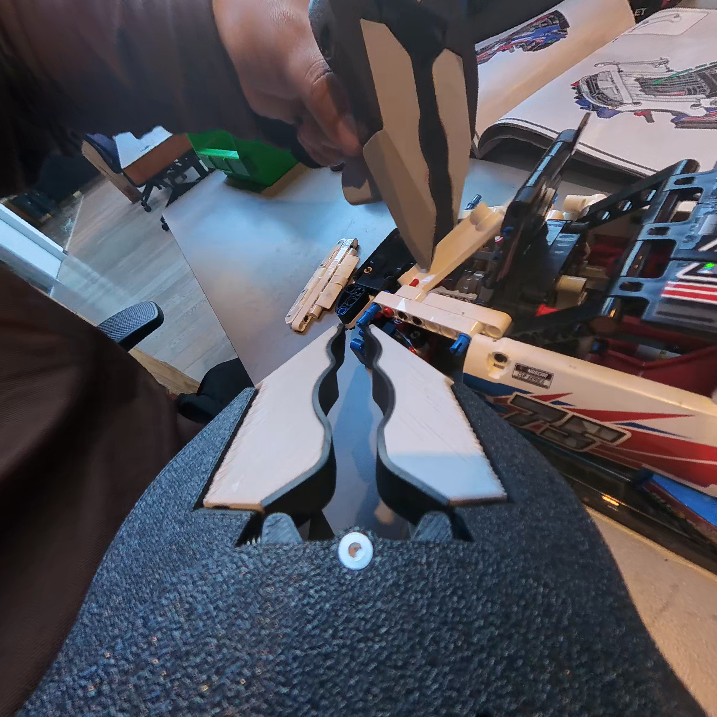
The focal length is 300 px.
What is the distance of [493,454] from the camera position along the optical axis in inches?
2.90

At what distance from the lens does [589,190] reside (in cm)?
20.4

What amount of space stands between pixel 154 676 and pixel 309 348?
0.292 feet

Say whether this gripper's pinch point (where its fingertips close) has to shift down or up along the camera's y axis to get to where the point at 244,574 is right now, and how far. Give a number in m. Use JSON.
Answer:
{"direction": "down", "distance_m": 0.049}

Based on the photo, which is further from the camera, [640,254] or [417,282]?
[417,282]

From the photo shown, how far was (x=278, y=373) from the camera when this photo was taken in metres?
0.10

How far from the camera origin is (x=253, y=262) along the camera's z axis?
333 mm

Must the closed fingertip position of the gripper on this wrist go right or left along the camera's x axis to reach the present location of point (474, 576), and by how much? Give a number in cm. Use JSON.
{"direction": "right", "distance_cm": 1.9}

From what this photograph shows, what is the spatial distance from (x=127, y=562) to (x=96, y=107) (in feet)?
1.03

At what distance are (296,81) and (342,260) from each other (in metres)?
0.12

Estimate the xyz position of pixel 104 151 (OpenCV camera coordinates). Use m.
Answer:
(-1.941, -1.584, 2.297)

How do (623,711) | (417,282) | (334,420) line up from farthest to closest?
1. (334,420)
2. (417,282)
3. (623,711)

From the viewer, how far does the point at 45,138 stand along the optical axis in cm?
24.2

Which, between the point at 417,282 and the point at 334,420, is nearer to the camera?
the point at 417,282

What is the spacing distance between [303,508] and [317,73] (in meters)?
0.19

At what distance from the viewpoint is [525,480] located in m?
0.07

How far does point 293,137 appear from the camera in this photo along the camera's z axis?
207mm

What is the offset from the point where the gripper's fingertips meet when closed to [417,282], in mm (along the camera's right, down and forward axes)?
(31, -25, 1)

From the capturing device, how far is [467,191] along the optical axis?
254 mm

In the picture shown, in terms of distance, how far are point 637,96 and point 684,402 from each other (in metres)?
0.27

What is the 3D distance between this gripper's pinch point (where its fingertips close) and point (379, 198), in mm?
73

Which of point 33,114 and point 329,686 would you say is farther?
point 33,114

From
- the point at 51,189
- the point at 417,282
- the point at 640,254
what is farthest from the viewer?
the point at 51,189

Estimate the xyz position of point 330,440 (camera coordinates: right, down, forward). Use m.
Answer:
(-0.007, 0.021, 0.077)

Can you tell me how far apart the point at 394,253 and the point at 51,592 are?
0.26 metres

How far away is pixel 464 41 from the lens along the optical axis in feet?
0.50

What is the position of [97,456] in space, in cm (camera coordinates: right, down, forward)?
(-18.1, 6.8, 20.9)
